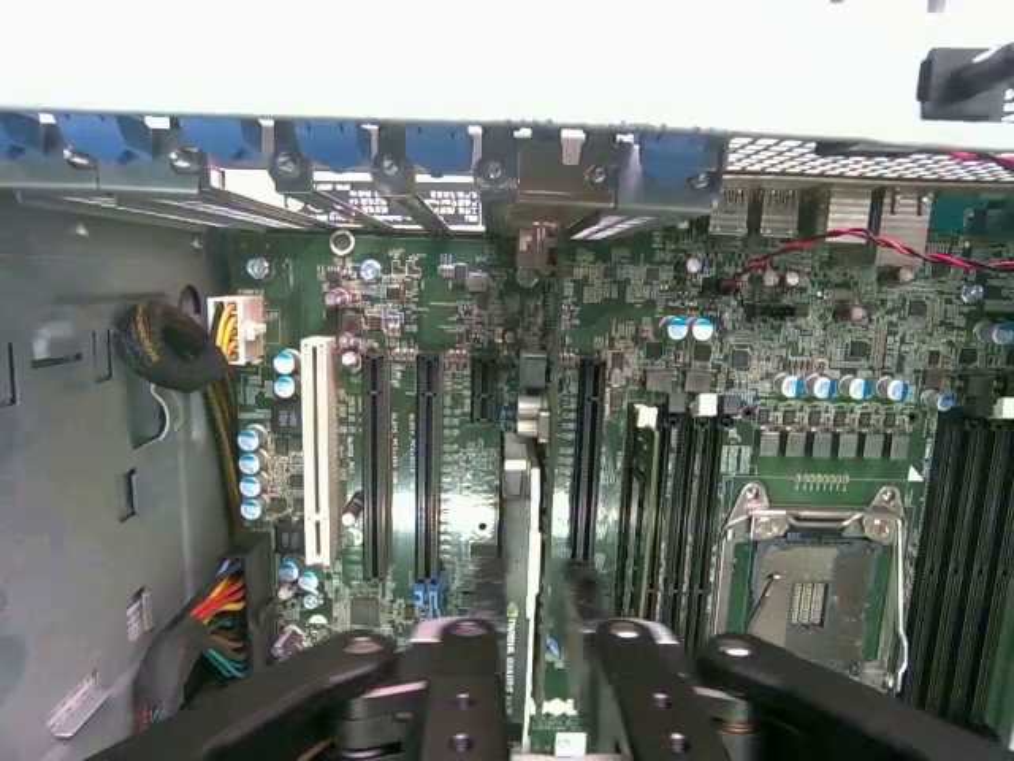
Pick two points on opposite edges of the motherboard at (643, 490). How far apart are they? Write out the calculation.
Physical size ≈ 27.2 cm
Endpoints: (244, 495), (932, 487)
Size in the image = sqrt((932 - 244)^2 + (495 - 487)^2) = 688 px
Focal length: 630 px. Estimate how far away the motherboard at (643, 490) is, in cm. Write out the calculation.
Distance from the camera = focal length * physical size / size in the image = 630 * 27.2 / 688 = 24.9 cm
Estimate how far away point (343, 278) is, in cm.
23.2
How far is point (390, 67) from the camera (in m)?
0.079
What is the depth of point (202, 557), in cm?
22.9
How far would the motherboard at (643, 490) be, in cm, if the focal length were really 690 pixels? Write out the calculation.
Distance from the camera = focal length * physical size / size in the image = 690 * 27.2 / 688 = 27.3 cm
